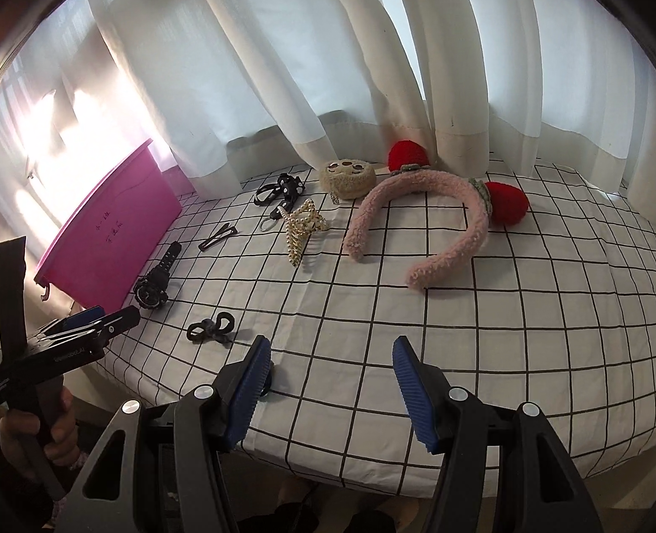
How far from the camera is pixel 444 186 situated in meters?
0.281

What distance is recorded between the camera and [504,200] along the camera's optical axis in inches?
9.02

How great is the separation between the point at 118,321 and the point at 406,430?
24.3cm

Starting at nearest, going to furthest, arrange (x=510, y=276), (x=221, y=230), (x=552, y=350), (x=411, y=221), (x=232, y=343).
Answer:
(x=552, y=350) < (x=510, y=276) < (x=232, y=343) < (x=411, y=221) < (x=221, y=230)

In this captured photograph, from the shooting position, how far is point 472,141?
265mm

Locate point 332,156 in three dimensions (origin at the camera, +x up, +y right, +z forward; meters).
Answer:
(0.169, 0.006, 0.374)

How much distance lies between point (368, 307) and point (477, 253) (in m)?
0.128

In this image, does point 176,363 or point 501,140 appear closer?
point 176,363

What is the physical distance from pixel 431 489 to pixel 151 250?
0.573 meters

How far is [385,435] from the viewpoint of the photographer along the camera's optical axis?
6.37 inches

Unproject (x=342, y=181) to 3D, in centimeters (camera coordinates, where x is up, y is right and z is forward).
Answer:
(10.6, 1.7, 31.5)

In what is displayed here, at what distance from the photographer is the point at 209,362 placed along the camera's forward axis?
248 millimetres

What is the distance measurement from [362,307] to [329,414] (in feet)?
0.331

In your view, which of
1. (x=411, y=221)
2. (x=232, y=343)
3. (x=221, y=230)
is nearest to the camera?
(x=232, y=343)

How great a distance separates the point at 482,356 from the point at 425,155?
258 mm

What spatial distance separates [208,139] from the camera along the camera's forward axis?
1.250ft

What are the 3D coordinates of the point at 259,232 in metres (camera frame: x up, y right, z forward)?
(0.049, -0.098, 0.361)

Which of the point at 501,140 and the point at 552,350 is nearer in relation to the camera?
the point at 552,350

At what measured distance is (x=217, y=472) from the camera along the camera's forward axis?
45 mm

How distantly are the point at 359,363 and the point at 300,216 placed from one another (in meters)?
0.215

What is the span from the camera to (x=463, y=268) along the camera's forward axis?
0.231m

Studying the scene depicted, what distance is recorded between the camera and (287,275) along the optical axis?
0.956 ft

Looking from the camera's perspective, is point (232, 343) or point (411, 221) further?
point (411, 221)
